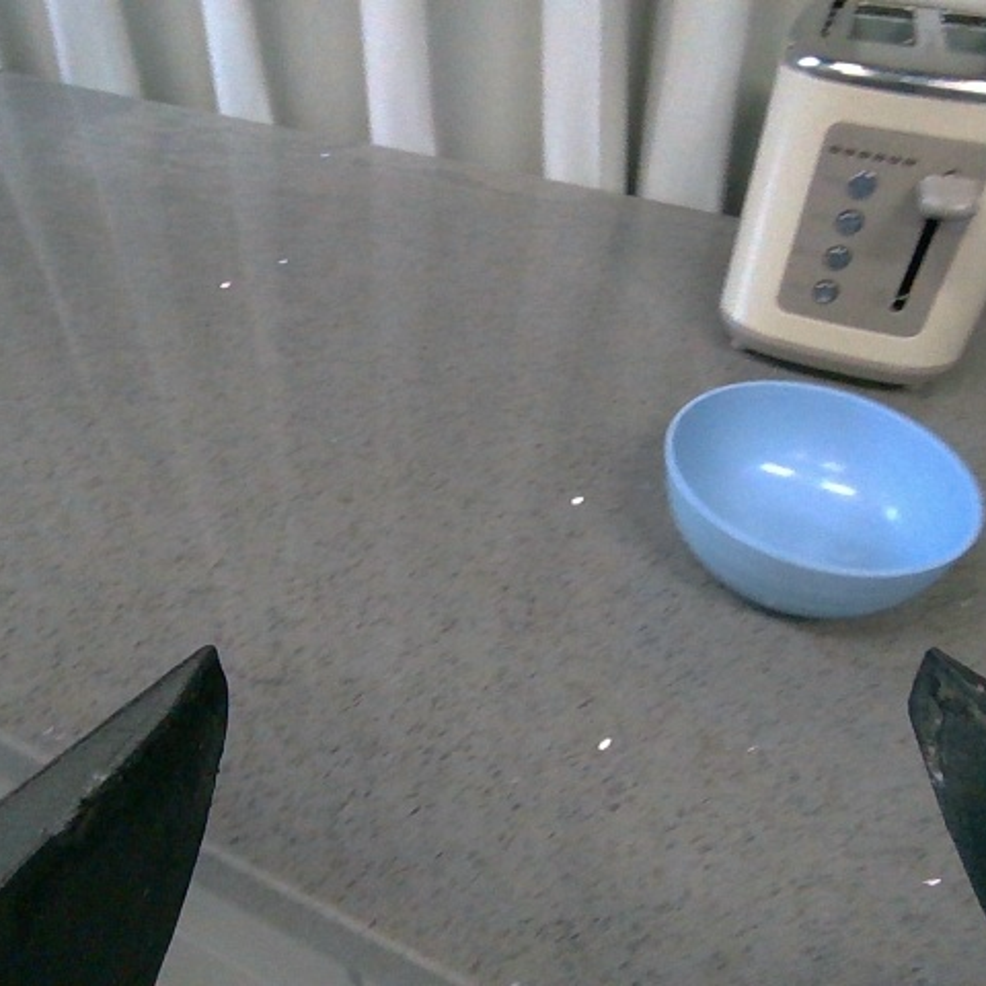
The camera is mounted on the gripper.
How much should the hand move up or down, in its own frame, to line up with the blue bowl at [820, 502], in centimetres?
Move 13.4 centimeters down.
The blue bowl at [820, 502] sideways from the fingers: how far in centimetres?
Probably 16.0 centimeters to the right.
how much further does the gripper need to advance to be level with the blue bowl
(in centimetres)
27.7 centimeters more.
